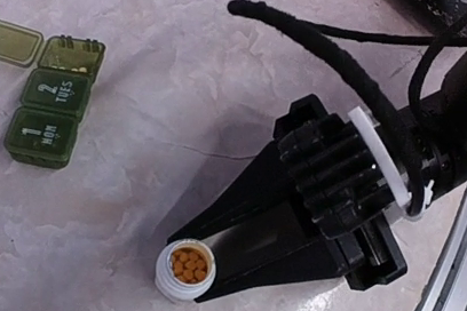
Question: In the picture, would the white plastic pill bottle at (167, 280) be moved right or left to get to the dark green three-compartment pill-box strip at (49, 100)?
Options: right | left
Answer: left

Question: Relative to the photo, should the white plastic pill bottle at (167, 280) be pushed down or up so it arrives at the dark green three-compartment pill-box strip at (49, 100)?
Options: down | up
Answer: up

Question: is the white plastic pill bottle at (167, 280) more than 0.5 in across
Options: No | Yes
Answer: Yes

